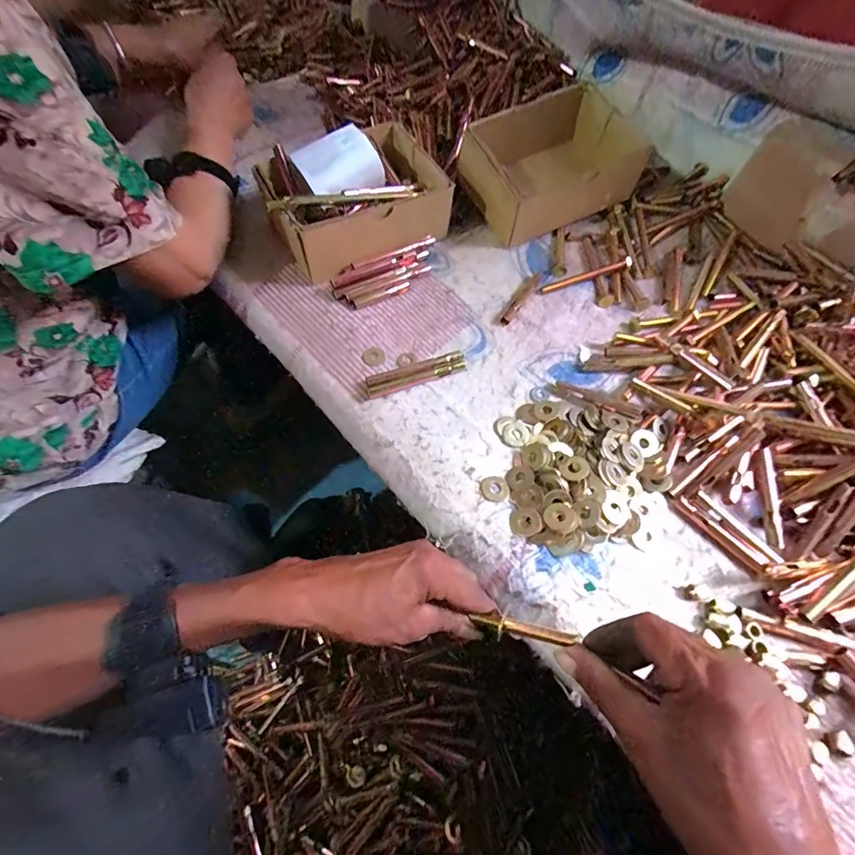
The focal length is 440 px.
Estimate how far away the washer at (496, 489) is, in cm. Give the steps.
Edges: (479, 489), (509, 489)
True span ≈ 2.7 cm
Span in pixels = 509 - 479 = 30 px
Distance = focal length × true span / span in pixels = 440 × 2.7 / 30 = 39.6 cm
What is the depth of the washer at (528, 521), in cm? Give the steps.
Edges: (509, 522), (542, 522)
True span ≈ 2.8 cm
Span in pixels = 542 - 509 = 33 px
Distance = focal length × true span / span in pixels = 440 × 2.8 / 33 = 37.3 cm
